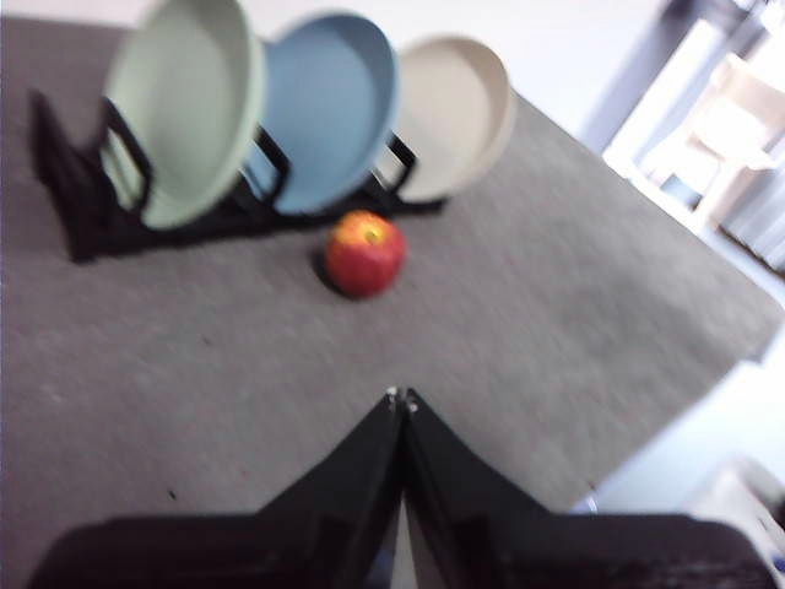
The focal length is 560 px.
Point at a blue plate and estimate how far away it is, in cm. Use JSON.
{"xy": [334, 68], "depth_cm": 52.9}
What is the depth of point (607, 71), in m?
1.466
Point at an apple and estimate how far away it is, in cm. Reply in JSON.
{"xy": [366, 248], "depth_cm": 47.2}
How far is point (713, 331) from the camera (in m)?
0.718
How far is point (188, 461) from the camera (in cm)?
34.9
